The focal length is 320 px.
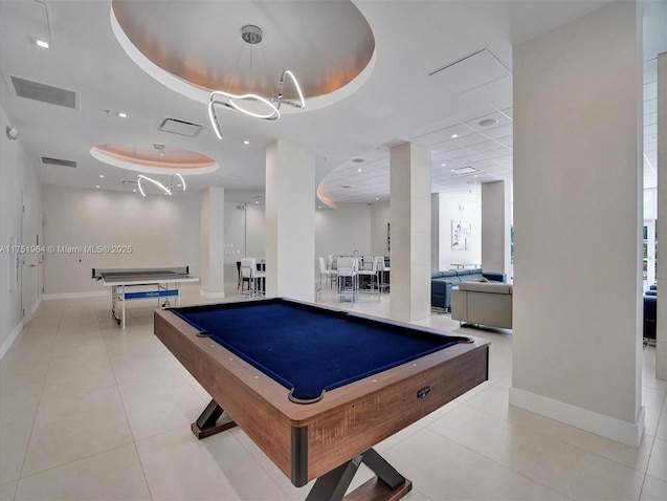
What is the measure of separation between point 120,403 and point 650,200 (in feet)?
42.5

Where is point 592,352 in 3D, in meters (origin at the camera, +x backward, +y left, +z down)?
(-2.40, -1.92, 0.76)

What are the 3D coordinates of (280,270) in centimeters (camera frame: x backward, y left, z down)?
(-509, 84, 32)

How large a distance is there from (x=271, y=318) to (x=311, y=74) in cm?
298

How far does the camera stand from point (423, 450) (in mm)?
2180

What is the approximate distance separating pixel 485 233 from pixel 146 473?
973cm

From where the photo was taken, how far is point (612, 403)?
230 cm

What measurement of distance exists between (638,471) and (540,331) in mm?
981

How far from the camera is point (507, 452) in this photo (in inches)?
84.4

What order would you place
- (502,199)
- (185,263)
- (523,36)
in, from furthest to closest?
(185,263), (502,199), (523,36)

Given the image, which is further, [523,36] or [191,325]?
[523,36]

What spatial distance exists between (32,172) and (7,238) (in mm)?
3434

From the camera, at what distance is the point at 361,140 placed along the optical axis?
206 inches

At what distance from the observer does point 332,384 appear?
1.21 metres

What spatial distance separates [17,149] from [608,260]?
7.44 metres

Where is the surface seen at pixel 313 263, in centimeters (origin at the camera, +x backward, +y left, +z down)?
(-552, 34, 22)

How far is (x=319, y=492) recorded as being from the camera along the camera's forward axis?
1484mm

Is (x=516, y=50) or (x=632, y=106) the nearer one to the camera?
(x=632, y=106)

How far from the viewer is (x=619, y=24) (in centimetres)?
229

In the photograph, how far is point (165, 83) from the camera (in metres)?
3.42

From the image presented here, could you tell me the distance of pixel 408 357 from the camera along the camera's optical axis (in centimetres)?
149

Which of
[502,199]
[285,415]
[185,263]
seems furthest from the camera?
[185,263]

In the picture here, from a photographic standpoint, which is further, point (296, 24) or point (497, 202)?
point (497, 202)
